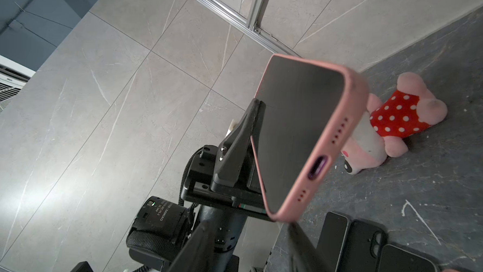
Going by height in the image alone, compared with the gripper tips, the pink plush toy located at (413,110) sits higher.
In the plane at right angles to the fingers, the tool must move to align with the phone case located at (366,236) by 20.3cm to the right and 22.1cm down.
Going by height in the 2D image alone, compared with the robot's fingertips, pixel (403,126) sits higher.
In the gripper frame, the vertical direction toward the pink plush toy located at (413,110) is down.
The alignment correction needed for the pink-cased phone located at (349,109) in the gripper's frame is 3.4cm to the right and 6.4cm up.
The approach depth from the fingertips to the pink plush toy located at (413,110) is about 22.3cm.
